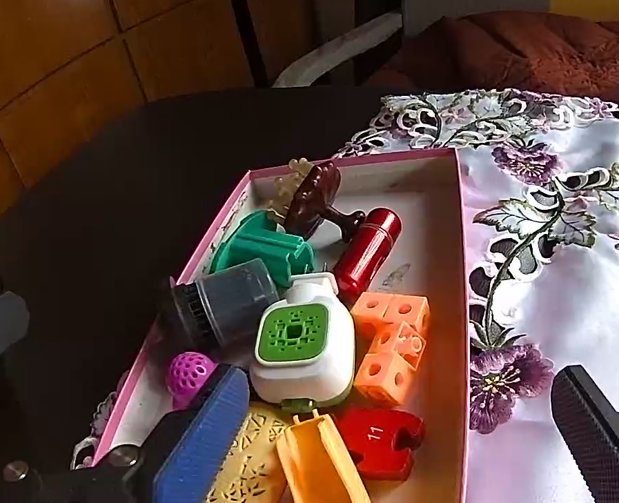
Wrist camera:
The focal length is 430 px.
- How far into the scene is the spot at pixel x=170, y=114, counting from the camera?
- 722 millimeters
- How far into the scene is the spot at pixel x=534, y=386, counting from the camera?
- 187 millimeters
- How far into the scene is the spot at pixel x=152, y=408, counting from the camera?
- 241 millimeters
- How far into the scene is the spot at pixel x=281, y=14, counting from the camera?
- 1260 millimeters
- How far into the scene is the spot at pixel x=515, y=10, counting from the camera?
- 753 millimeters
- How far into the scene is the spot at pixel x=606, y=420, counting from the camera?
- 68 millimeters
